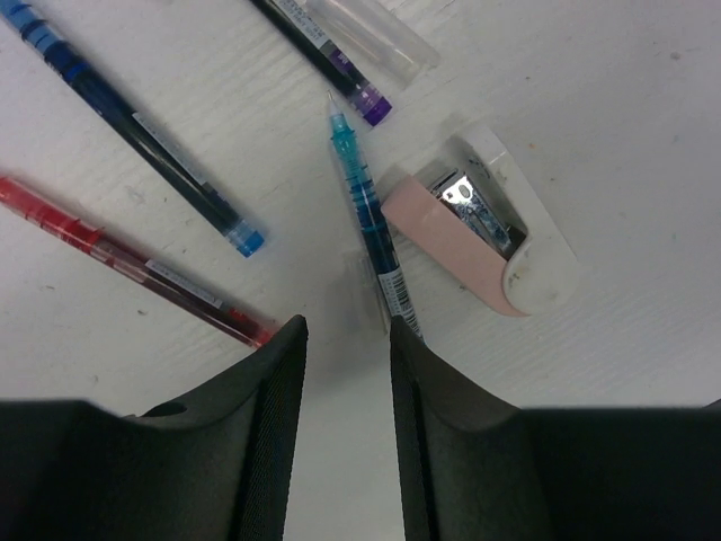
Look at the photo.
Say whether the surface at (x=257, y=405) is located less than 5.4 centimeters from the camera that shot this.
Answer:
nope
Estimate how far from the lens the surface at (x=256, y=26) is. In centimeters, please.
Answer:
13.8
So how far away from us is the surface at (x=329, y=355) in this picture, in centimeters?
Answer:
17.7
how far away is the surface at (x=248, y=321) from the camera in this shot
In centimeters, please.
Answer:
16.5
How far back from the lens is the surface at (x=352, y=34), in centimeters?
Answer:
14.0
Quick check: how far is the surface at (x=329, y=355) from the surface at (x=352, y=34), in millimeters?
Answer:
116
